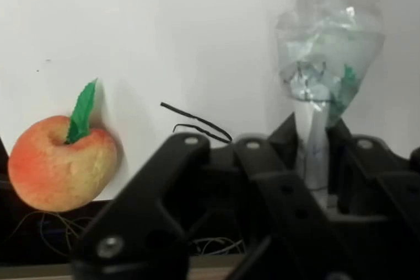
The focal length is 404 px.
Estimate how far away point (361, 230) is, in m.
0.092
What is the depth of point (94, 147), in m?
0.315
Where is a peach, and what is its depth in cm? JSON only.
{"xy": [60, 168], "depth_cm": 29.6}
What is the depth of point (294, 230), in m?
0.083
